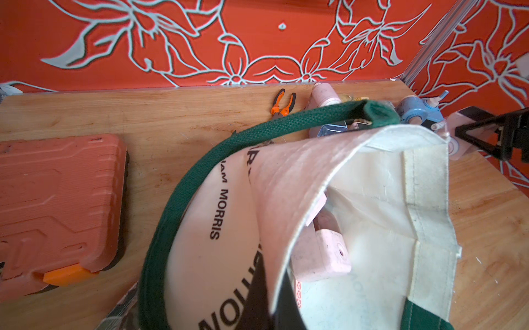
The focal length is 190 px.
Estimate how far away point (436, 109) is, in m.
0.48
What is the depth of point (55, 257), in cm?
20.0
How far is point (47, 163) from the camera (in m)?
0.25
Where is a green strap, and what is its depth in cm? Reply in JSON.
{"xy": [261, 134], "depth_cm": 14.7}
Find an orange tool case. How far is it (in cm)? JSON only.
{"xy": [61, 176], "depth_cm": 24.7}
